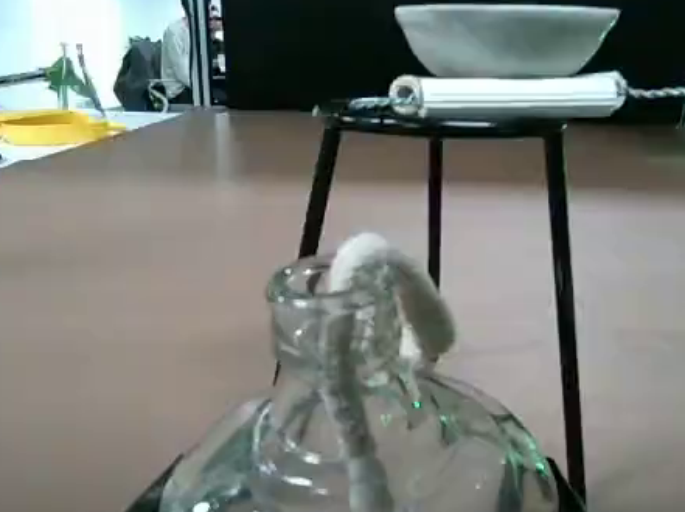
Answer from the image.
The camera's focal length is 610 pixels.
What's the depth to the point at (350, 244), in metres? Approx. 0.123 metres
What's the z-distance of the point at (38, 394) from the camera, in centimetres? Approx. 27.1 centimetres
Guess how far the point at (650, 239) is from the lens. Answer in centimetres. Approx. 49.5 centimetres
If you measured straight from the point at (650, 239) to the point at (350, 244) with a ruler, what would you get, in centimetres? Approx. 45.5 centimetres
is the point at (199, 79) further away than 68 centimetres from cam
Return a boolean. True
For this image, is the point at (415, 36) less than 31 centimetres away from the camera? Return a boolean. True
